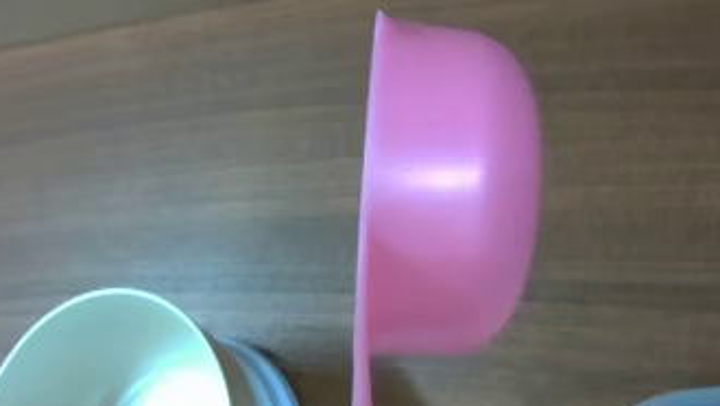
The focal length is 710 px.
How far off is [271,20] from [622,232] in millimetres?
304

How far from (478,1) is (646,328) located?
0.239 meters

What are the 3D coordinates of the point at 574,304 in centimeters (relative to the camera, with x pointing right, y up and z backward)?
(11.6, -5.5, -37.8)

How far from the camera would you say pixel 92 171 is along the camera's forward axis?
562 mm

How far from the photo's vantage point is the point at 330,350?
1.395ft

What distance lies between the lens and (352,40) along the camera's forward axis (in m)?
0.505

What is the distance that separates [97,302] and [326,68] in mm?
227

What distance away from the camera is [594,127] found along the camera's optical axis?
41.2cm

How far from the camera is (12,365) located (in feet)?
1.264

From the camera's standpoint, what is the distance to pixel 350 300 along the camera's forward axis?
0.433m

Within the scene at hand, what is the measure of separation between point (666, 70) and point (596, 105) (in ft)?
0.138

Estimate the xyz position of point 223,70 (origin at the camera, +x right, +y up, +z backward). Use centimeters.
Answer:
(-10.2, 9.8, -54.5)

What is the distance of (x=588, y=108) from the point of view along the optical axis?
0.417 metres

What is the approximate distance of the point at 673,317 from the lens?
356 mm

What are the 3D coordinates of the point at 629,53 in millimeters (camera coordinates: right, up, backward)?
(157, 87, -420)

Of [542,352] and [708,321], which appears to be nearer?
[708,321]

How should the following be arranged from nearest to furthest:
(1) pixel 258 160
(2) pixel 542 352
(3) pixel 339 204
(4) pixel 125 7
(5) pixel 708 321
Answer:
(5) pixel 708 321 → (2) pixel 542 352 → (3) pixel 339 204 → (1) pixel 258 160 → (4) pixel 125 7

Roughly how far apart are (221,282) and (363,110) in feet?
0.490

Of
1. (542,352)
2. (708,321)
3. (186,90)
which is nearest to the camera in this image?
(708,321)

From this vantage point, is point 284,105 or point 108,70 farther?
point 108,70

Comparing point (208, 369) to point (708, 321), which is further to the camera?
point (208, 369)

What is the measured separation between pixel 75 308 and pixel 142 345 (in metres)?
0.045

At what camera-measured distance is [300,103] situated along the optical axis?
0.504 meters
